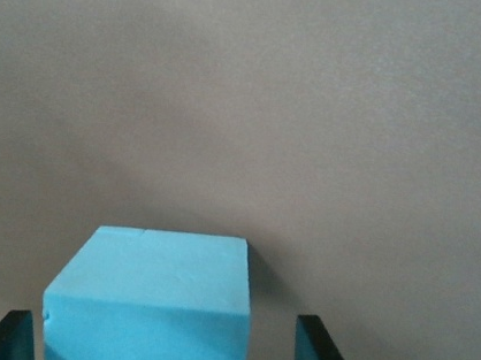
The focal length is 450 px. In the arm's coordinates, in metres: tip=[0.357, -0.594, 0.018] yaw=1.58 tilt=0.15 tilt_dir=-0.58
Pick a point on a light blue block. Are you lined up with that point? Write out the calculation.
Light blue block: at (146, 342)
Spot straight below the gripper: (165, 336)
Error right in the picture ≈ 0.000 m
Error up in the picture ≈ 0.020 m
Picture right, in the arm's axes = (cos(yaw), sin(yaw)) = (cos(1.58), sin(1.58)) = (-0.009, 1.000)
Picture up, in the arm's axes = (-sin(yaw), cos(yaw)) = (-1.000, -0.009)
Move = error right × picture right + error up × picture up = 0.000 × (-0.009, 1.000) + 0.020 × (-1.000, -0.009) = (-0.020, 0.000) m
Goal = tip + move = (0.357, -0.594) + (-0.020, 0.000) = (0.337, -0.594) m
Length of the move = √((-0.020)² + 0.000²) = 0.02000 m
Lined up (within 0.02 m)? 0.02000 ≥ 0.02, so no
